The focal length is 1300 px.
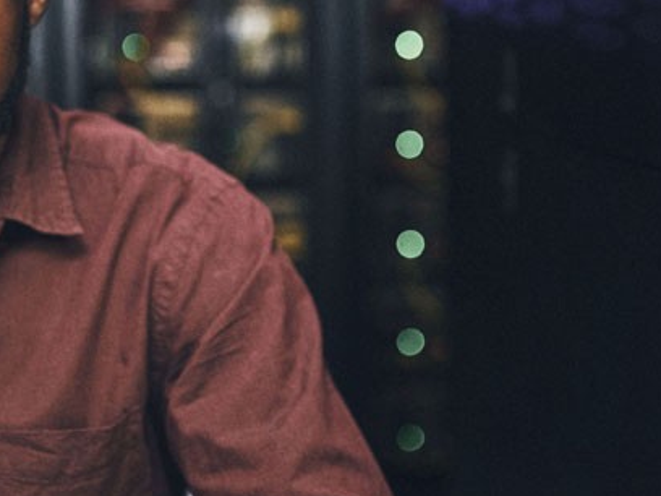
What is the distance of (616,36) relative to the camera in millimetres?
1244

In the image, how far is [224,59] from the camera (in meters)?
3.92

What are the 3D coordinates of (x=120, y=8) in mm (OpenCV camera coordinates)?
(-643, -735, 3920)

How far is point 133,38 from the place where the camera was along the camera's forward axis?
394 cm

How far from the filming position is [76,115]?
4.92 ft

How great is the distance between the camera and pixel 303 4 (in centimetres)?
393

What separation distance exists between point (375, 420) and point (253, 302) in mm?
2743

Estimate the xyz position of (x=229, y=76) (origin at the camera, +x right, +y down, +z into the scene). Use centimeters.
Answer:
(-31, -52, 393)

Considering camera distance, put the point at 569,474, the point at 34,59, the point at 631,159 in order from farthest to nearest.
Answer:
1. the point at 34,59
2. the point at 569,474
3. the point at 631,159

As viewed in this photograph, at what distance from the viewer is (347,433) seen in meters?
1.28

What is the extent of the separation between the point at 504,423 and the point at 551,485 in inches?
7.8

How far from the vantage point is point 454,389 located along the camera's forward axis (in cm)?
199

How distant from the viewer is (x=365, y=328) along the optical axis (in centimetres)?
387

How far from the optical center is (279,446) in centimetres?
123

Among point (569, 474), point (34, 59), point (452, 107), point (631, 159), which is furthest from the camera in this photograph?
point (34, 59)

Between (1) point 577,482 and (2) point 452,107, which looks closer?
(1) point 577,482

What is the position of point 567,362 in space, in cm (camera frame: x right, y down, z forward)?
(26, 12, 145)

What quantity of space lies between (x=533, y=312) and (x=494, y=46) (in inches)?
14.3

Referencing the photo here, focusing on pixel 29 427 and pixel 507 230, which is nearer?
pixel 29 427

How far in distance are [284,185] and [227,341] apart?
2.73 m

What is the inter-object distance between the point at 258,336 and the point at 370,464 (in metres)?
0.16

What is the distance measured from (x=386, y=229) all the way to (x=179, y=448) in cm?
277

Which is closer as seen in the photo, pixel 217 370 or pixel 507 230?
pixel 217 370
